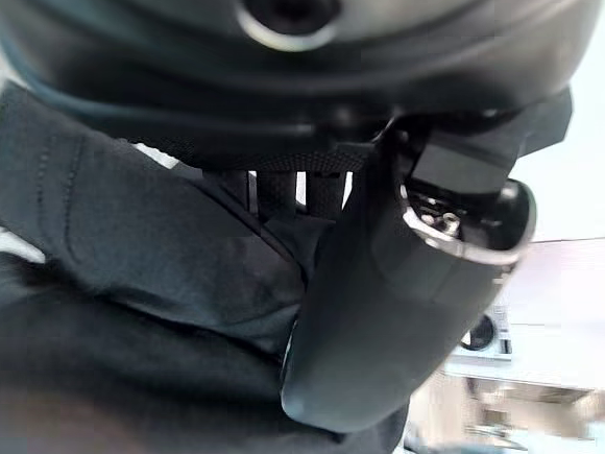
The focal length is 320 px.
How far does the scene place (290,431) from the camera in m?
0.117

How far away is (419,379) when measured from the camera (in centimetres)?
9.1

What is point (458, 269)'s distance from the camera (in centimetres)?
6.6

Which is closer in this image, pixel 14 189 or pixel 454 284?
pixel 454 284

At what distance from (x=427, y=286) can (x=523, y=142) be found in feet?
0.117

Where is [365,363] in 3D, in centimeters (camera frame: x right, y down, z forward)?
(1.8, 3.9, 9.0)

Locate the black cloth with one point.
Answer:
(117,271)

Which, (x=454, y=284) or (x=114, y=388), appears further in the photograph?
(x=114, y=388)

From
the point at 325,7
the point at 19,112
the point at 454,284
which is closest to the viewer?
the point at 325,7

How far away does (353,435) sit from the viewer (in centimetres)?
12.4

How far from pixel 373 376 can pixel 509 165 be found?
0.219ft

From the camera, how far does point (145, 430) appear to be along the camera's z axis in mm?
109

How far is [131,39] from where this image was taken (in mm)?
51

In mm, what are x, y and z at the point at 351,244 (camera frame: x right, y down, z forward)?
(12, 4, 78)

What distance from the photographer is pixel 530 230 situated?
2.60 inches

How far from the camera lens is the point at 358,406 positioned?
0.331 feet

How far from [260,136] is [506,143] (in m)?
0.051

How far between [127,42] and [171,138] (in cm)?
2.2
